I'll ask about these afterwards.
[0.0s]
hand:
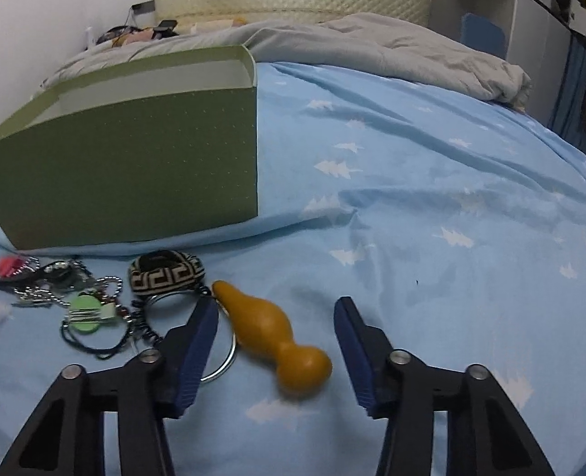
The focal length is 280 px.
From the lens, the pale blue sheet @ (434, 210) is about 0.234 m away.
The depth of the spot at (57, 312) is 0.137 m.
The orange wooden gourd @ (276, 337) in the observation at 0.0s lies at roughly 0.134 m from the camera.
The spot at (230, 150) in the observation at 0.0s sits 0.154 m from the camera.
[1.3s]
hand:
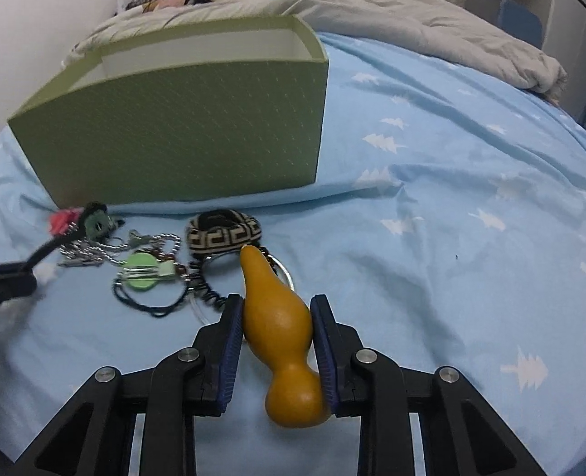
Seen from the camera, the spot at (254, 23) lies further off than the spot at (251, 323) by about 0.128 m.
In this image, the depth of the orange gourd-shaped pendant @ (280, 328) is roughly 0.103 m.
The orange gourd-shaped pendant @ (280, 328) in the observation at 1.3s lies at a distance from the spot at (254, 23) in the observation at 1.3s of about 0.297 m.
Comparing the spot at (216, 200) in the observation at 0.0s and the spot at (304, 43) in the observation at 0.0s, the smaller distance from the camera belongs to the spot at (216, 200) in the observation at 0.0s.
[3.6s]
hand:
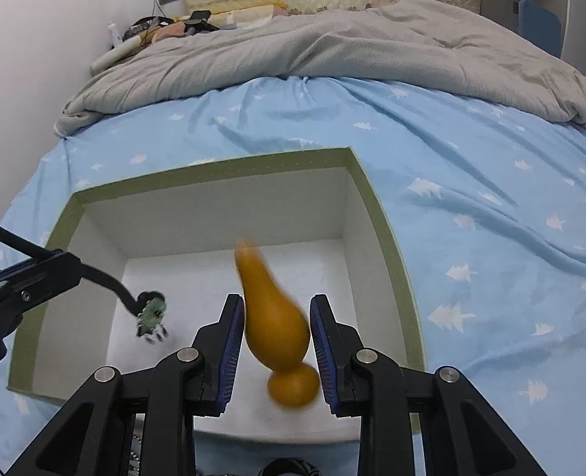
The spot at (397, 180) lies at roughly 0.305 m from the camera.
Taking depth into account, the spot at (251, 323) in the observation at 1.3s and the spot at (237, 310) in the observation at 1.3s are 0.007 m apart.
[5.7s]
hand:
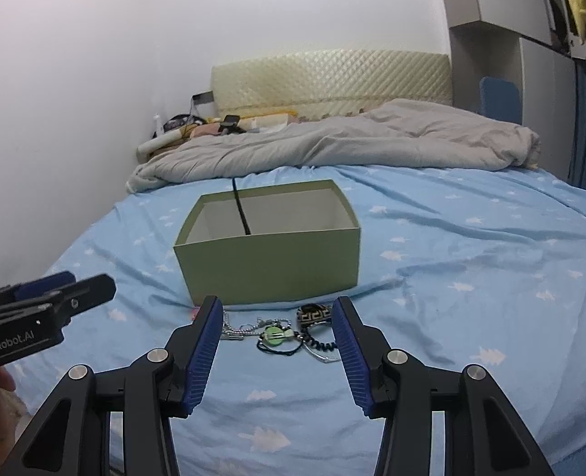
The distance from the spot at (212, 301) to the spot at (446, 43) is 2.334 m.
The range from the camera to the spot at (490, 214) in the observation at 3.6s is 0.262 m.
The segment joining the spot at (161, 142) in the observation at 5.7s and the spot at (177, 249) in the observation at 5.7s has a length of 1.573 m.
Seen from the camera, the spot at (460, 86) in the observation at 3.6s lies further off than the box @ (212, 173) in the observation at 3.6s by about 0.251 m.
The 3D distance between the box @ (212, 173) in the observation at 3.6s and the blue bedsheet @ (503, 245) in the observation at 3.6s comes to 0.303 m.
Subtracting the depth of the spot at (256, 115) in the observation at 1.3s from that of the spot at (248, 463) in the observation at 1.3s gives -0.053 m.
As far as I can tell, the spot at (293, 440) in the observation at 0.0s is 0.109 m from the camera.
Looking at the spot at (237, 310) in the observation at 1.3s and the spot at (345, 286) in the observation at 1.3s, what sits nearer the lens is the spot at (237, 310) in the observation at 1.3s.
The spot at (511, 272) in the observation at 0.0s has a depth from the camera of 0.186 m.
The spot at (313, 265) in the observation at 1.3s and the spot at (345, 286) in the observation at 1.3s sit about 0.025 m from each other.
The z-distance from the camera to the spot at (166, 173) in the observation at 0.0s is 0.156 m.
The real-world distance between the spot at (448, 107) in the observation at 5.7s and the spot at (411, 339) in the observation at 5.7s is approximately 1.256 m.
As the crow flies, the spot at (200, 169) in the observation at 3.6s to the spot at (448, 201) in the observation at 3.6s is 0.259 m.
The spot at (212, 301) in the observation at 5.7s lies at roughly 0.107 m from the camera.
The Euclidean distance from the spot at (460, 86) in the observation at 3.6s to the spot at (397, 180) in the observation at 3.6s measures 0.371 m.
